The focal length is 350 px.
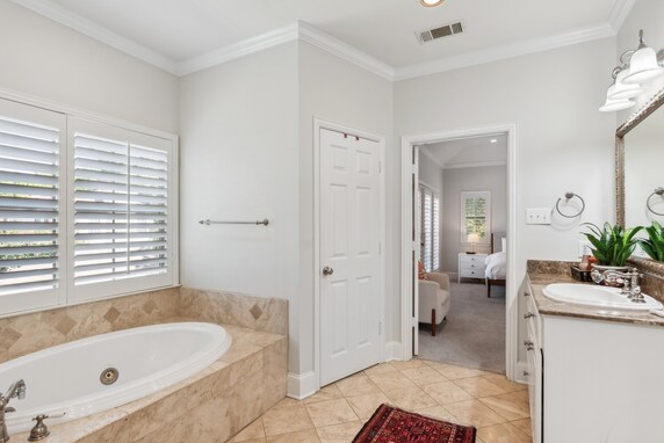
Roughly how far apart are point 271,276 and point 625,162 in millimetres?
2514

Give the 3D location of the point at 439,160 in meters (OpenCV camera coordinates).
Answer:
(2.25, -1.27, 7.31)

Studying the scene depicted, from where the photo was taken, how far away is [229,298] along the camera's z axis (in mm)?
2731

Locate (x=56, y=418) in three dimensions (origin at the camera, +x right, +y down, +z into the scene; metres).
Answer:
(-1.09, 0.78, 1.35)

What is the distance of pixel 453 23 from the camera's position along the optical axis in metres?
2.44

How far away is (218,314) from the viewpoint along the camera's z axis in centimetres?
279

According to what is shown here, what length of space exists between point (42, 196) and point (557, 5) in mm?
3450

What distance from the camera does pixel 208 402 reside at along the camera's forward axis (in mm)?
1828

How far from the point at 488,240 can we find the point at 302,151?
6.22 meters

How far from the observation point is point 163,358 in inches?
97.2

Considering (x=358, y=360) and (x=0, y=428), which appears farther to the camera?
(x=358, y=360)

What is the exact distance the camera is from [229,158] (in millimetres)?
2747

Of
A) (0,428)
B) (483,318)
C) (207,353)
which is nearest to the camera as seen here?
(0,428)

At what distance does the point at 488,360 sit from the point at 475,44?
2.66 m

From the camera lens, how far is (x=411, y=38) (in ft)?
8.66

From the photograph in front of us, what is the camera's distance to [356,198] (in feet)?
9.33

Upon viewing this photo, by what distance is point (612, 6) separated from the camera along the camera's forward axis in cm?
225

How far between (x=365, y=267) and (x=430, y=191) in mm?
4423

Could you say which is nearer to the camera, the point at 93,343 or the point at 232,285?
the point at 93,343

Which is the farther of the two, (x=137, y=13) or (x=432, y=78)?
(x=432, y=78)

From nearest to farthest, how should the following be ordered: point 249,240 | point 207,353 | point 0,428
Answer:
point 0,428 → point 207,353 → point 249,240

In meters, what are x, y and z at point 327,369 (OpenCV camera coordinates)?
(-0.03, 1.13, 2.62)

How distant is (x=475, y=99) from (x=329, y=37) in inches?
50.2
